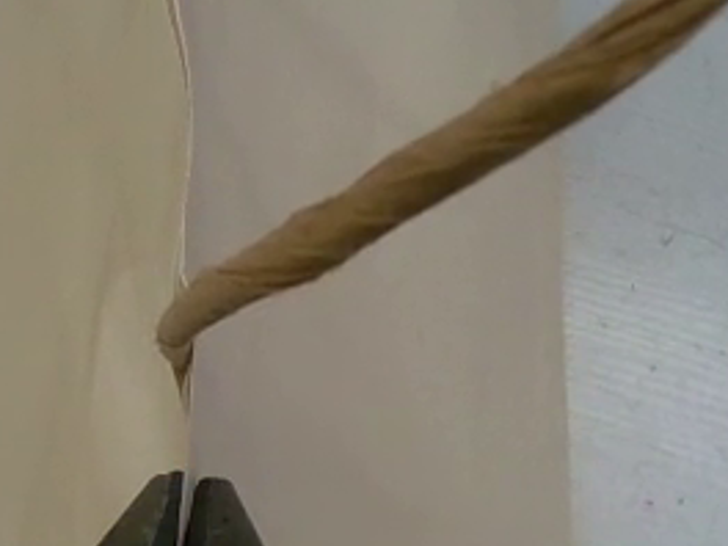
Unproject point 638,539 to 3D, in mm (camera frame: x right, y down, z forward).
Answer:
(102, 100, 409)

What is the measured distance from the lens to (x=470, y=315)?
1.334ft

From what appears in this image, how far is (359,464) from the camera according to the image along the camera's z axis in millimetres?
369

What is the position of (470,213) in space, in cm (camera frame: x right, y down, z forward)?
(3.8, -2.1, 41.0)

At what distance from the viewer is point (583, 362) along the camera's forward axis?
1.387 ft

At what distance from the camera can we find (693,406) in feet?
1.358

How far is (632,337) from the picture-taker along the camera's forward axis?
0.422m

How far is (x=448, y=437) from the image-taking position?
15.56 inches

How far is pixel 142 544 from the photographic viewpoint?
0.110 m

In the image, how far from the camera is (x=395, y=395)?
1.253ft

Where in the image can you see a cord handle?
[594, 62]

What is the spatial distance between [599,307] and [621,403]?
1.48 inches
